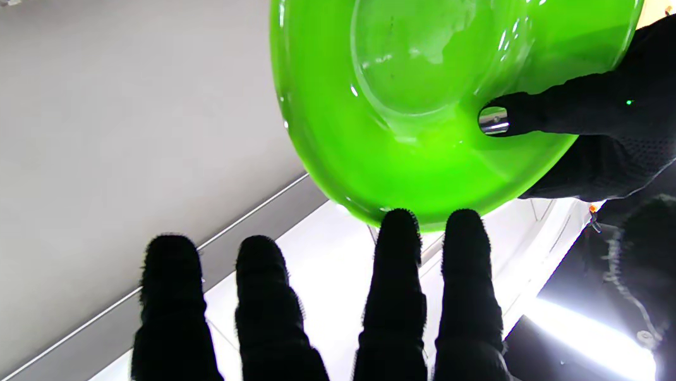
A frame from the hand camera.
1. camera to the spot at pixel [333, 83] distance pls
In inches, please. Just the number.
5.7
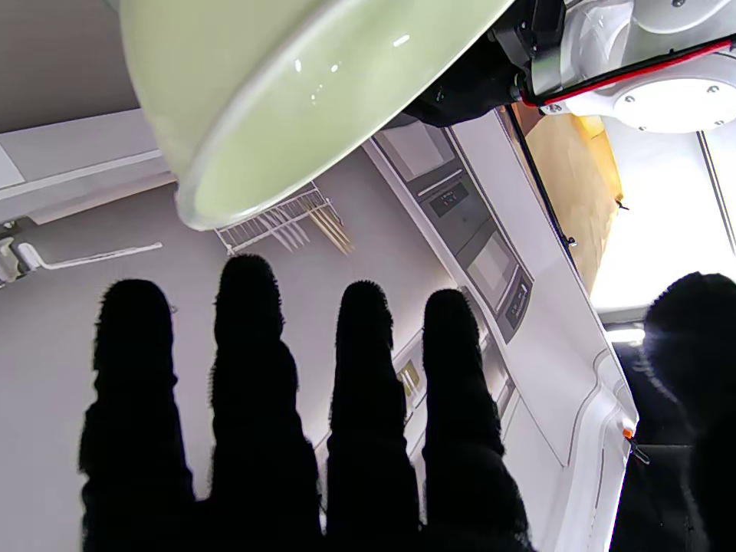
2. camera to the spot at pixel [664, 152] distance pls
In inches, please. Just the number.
144.2
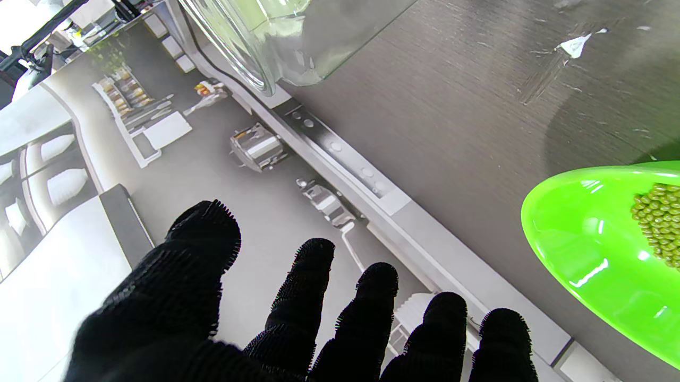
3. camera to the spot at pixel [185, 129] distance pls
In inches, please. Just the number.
28.4
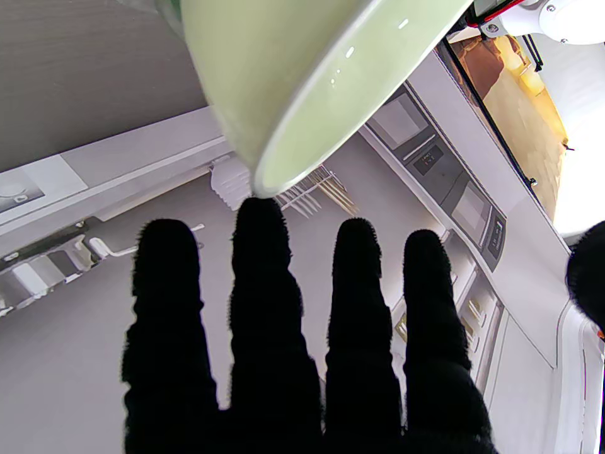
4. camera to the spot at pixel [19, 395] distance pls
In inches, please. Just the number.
14.3
